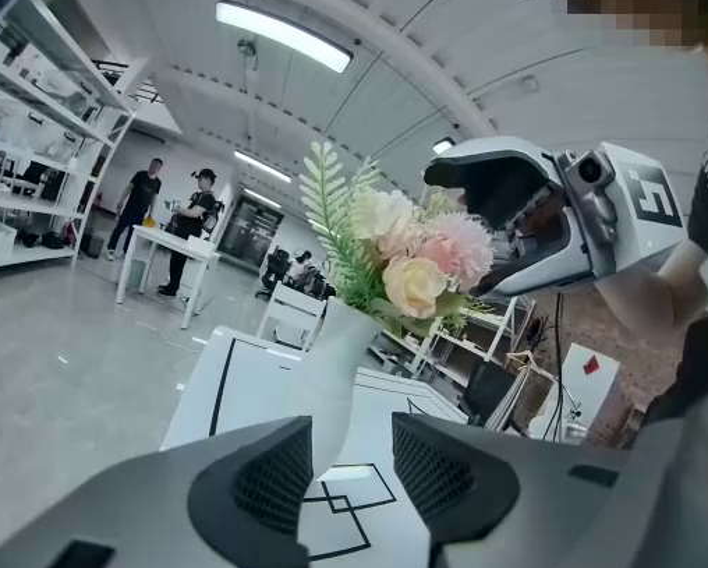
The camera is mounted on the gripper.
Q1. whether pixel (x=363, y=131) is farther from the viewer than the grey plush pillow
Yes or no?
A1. There isn't a grey plush pillow in this view.

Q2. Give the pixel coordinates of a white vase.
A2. (x=332, y=381)

